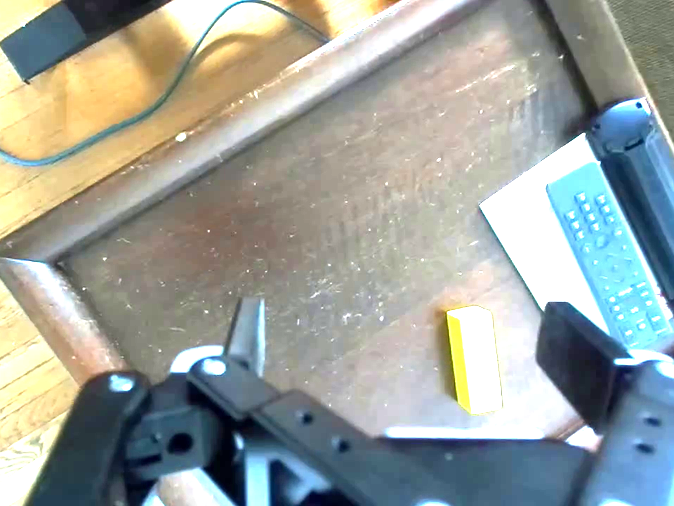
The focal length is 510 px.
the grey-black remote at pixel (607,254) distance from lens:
44.3 centimeters
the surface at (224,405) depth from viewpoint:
10.0 centimeters
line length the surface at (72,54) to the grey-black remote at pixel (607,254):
87.4 centimeters
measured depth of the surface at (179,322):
39.7 centimeters
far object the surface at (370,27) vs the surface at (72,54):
the surface at (72,54)
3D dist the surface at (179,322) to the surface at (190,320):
0.9 centimeters
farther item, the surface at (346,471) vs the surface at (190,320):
the surface at (190,320)
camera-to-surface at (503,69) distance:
44.1 centimeters
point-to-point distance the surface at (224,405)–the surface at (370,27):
35.8 centimeters
